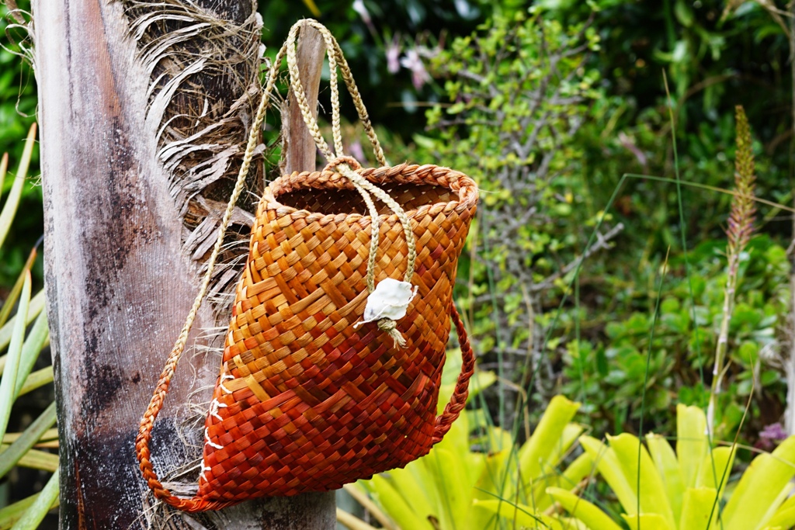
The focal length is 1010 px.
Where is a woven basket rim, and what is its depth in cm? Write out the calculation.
Pixel: (375, 178)
Endpoints: (262, 195), (477, 186)
Apparent size = sqrt((477 - 262)^2 + (195 - 186)^2) = 215 px
Actual size: about 22.7 cm
Distance = focal length * actual size / apparent size = 1010 * 22.7 / 215 = 106.6 cm
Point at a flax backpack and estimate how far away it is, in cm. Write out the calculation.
Pixel: (330, 322)
Endpoints: (274, 493), (338, 43)
Apparent size = sqrt((338 - 274)^2 + (493 - 43)^2) = 455 px
Actual size: about 44.7 cm
Distance = focal length * actual size / apparent size = 1010 * 44.7 / 455 = 99.2 cm
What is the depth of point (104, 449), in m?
1.102
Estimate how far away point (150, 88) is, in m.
1.107
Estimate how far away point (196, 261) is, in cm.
112.1
